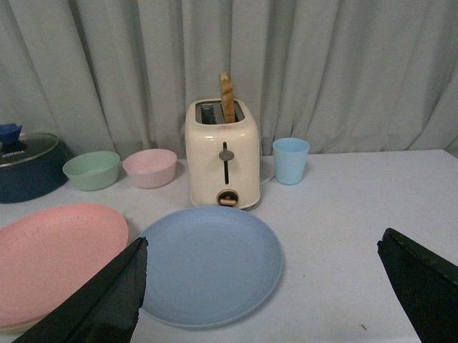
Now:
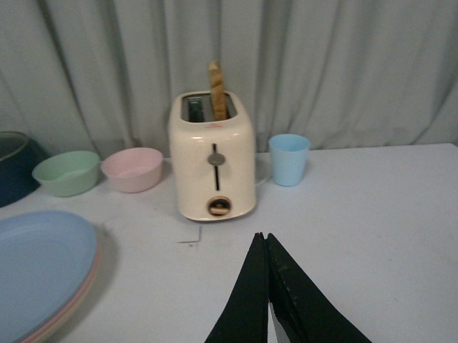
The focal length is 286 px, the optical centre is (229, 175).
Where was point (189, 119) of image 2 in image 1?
[202, 122]
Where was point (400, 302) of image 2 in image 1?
[385, 280]
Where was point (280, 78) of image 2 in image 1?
[283, 87]
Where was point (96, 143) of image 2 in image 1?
[117, 145]
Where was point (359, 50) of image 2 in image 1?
[354, 63]
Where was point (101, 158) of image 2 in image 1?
[121, 158]
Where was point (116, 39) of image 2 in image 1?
[139, 53]
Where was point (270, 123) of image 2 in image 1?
[274, 129]
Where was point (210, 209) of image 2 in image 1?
[219, 200]
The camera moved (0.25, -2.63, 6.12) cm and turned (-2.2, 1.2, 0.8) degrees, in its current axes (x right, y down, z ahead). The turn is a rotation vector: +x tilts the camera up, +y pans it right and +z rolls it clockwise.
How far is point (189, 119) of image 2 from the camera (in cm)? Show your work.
In image 1: (202, 122)
Lens distortion: small
Corrected for the turn = (202, 122) rotated by (2.2, -1.2, -0.8) degrees = (195, 111)
Shift in y = 111 - 119 = -8 px, too small to triangulate
Depth by eye: about 45.0 cm
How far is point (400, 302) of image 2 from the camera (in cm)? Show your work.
In image 1: (385, 280)
Lens distortion: small
Corrected for the turn = (385, 280) rotated by (2.2, -1.2, -0.8) degrees = (377, 265)
Shift in y = 265 - 302 = -37 px
Pixels from centre = 265 - 175 = 90 px
Depth = (focal length * move down - pixels from centre * move ahead) / shift = (286 * (-2.63) - 90 * 6.12) / (-37) = (-752.18 - 550.8) / (-37) = -1302.98 / (-37) = 35.2 cm
